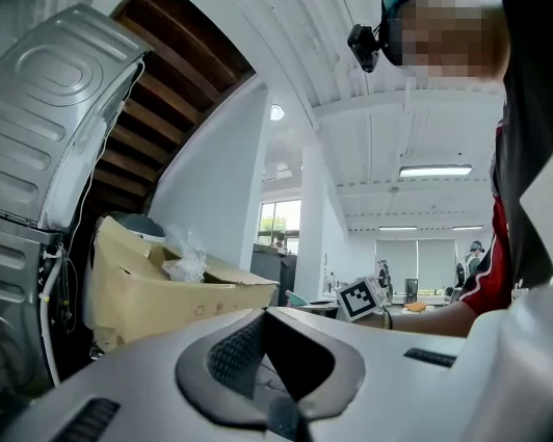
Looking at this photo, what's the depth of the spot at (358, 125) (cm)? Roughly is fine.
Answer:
About 184cm.
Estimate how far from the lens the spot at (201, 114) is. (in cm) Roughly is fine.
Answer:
About 136cm.
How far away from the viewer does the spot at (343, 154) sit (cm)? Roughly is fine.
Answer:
About 245cm.
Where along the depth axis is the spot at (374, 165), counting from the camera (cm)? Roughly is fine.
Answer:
About 256cm.
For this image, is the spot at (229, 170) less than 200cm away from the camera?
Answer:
Yep.
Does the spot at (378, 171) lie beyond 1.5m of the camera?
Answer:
Yep.
